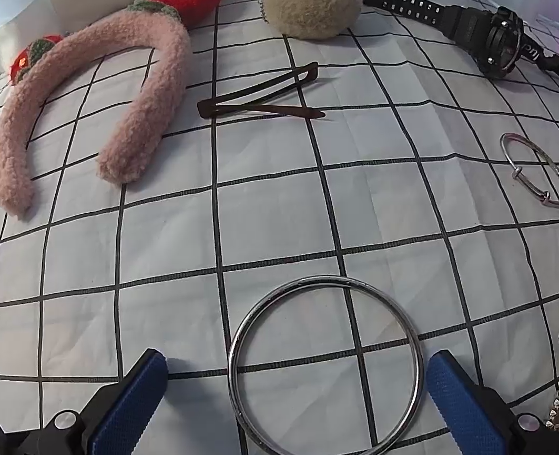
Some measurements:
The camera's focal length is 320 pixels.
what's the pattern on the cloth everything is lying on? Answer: it's white with a grid of black lines.
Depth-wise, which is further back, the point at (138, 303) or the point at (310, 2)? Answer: The point at (310, 2)
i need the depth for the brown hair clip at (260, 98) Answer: 16.1 centimeters
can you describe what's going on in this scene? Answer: a gripper with two blue and black fingers is over a checked cloth, with a big metal ring between them. further back there's a fuzzy pink headband, a brown hair clip, a round beige fuzzy thing and a black watch. a smaller metal loop sits off to the right.
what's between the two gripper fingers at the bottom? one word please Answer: ring
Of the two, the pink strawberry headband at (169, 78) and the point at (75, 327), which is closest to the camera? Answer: The point at (75, 327)
